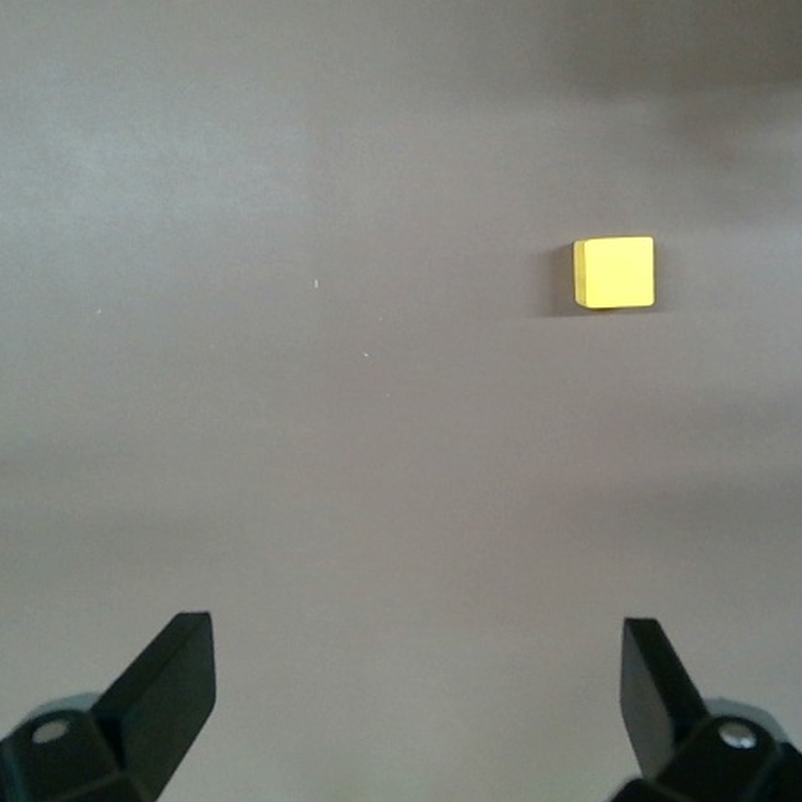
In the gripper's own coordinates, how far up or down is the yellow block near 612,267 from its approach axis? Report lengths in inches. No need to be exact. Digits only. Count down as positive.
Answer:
-4
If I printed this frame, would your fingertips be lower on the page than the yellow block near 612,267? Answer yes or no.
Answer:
yes
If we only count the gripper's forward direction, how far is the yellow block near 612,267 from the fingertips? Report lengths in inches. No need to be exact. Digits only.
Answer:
14
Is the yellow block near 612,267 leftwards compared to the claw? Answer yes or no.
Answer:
no
